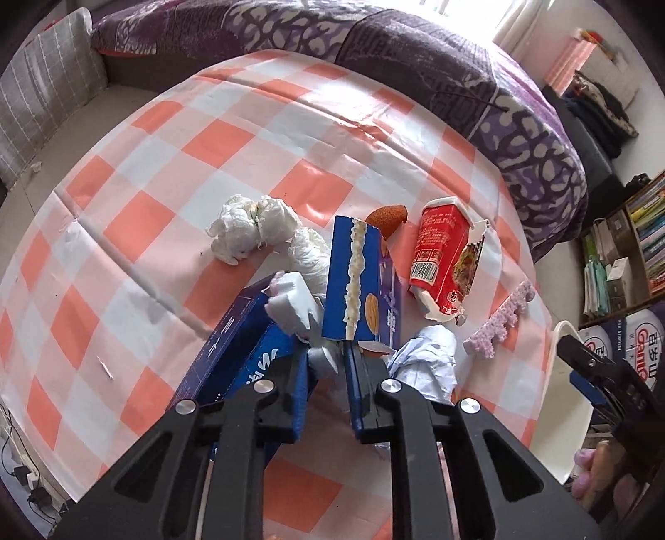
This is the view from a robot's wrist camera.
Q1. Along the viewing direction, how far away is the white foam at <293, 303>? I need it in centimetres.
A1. 10.2 centimetres

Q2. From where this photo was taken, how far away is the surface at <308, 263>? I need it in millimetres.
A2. 148 millimetres

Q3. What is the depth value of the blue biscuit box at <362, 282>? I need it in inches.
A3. 4.8 inches

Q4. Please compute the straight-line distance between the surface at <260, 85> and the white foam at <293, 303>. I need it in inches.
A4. 11.6 inches

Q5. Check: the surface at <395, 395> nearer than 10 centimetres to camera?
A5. yes

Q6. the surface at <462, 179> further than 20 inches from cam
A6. no

